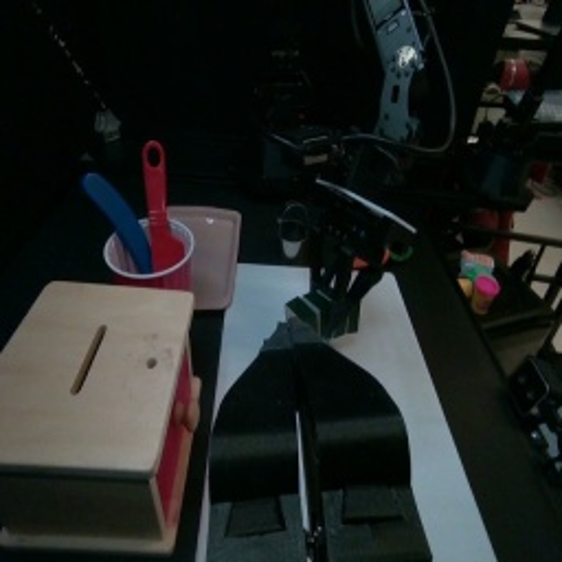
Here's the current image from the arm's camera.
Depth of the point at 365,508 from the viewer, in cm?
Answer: 6.8cm
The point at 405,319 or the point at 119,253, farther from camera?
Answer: the point at 405,319
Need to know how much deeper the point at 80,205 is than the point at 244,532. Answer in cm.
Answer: 60.7cm
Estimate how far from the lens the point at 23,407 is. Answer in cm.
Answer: 25.7cm
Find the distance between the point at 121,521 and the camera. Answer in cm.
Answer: 27.6cm
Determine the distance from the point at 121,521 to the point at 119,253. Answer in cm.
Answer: 23.3cm
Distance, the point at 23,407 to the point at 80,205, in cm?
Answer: 50.5cm
